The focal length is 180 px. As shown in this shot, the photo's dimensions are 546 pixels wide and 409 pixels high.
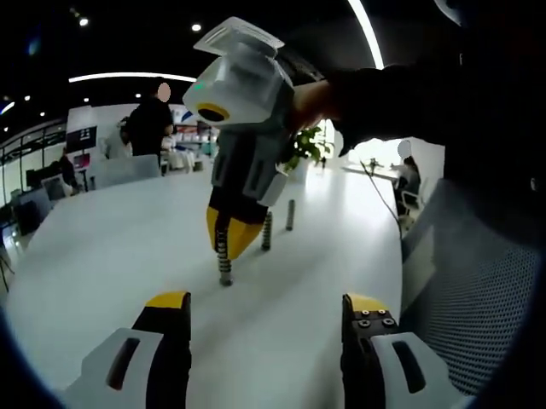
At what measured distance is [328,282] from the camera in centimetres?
20.5

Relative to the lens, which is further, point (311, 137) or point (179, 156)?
point (179, 156)

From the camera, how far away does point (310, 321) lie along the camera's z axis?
0.482 feet

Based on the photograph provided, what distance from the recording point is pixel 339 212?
475 mm

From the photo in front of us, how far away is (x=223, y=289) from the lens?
0.606ft

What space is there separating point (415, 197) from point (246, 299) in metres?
3.768

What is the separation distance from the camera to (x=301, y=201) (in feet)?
1.851

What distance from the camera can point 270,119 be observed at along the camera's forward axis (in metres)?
0.125

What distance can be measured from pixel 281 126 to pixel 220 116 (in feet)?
0.164

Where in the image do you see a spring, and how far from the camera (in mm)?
[223,247], 171 mm

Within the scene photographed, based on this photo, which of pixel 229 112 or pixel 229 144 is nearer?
pixel 229 112

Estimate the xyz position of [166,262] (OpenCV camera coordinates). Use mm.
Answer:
(-147, 72, 216)

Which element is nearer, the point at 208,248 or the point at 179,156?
the point at 208,248

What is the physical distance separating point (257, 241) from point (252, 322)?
16.3cm

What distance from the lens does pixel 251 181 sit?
0.504 feet

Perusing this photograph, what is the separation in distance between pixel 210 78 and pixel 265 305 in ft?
0.669

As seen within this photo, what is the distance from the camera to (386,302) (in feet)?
0.526

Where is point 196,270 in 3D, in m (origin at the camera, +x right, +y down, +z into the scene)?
(-0.097, 0.077, 0.210)
